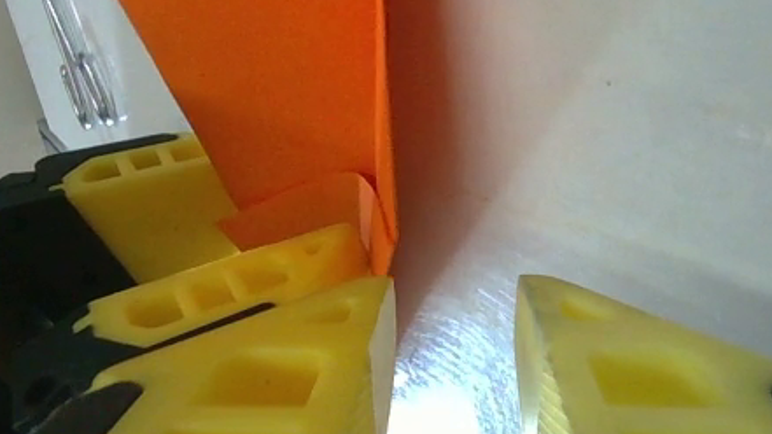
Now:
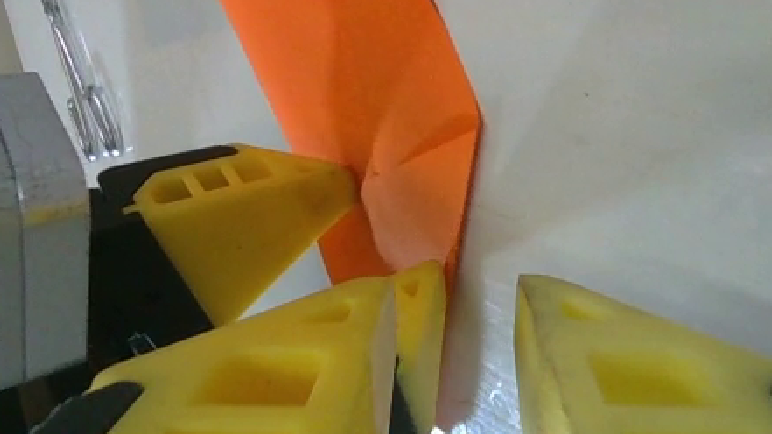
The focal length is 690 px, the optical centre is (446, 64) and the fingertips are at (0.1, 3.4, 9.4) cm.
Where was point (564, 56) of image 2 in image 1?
[581, 40]
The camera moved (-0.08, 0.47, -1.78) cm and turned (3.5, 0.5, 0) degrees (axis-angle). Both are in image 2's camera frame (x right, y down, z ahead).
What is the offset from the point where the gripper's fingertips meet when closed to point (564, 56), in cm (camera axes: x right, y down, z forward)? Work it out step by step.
Same point in image 1: (581, 40)
Lens distortion: small
With the camera's turn undone = (581, 40) rotated by (-3.5, -0.5, 0) degrees = (575, 82)
Disparity in y = 82 − 56 = 26 px
Pixels from centre = 82 − 64 = 18 px
Depth = (focal length × move down − pixels from centre × move ahead) / disparity = (690 × 0.47 − 18 × (-1.78)) / 26 = (324.3 − (-32.04)) / 26 = 356.34 / 26 = 13.7 cm
Right of the camera = (x − centre x) × depth / focal length = (564 − 446) × 13.7 / 690 = 2.3 cm
Down from the camera = (y − centre y) × depth / focal length = (56 − 64) × 13.7 / 690 = -0.2 cm
Offset = (right, down, depth) − fingertips = (2.3, -0.2, 13.7) − (0.1, 3.4, 9.4) = (2.2, -3.6, 4.3) cm
Between the fingers? no
